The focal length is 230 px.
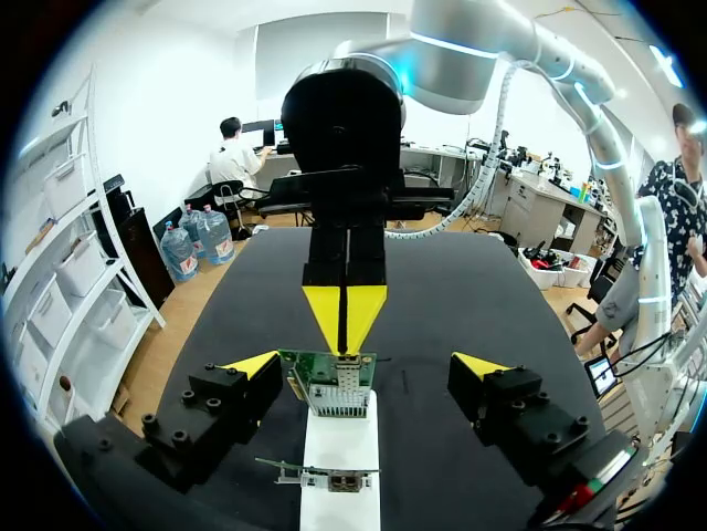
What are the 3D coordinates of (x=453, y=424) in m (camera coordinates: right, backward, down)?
(0.108, -0.221, 0.185)

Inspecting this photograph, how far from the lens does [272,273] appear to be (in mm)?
437

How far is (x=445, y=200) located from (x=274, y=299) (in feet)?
1.09

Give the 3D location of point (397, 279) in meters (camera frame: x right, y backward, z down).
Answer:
(0.062, -0.437, 0.017)

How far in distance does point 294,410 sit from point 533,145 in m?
3.52

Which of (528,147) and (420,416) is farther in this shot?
(528,147)

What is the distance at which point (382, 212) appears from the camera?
146 millimetres

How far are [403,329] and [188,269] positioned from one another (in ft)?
6.11

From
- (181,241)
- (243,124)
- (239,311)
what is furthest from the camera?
(243,124)

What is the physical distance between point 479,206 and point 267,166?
259.9 cm

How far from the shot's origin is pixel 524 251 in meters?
1.58

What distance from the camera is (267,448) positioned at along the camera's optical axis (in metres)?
0.19

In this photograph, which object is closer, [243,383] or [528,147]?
[243,383]

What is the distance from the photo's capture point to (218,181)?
167.6cm

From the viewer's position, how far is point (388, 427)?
0.733 feet

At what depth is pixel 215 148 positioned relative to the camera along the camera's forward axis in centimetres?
154.9

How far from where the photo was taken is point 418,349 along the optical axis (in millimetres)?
314

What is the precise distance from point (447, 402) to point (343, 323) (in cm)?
21.7

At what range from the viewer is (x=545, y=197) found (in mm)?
1341

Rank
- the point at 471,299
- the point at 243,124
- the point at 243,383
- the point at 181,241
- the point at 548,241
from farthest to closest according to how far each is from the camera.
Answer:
1. the point at 243,124
2. the point at 548,241
3. the point at 181,241
4. the point at 471,299
5. the point at 243,383

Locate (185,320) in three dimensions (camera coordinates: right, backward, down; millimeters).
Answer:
(-1200, -1193, 333)

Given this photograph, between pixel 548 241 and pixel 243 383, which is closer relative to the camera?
pixel 243 383

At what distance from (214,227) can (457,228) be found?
2.29 m
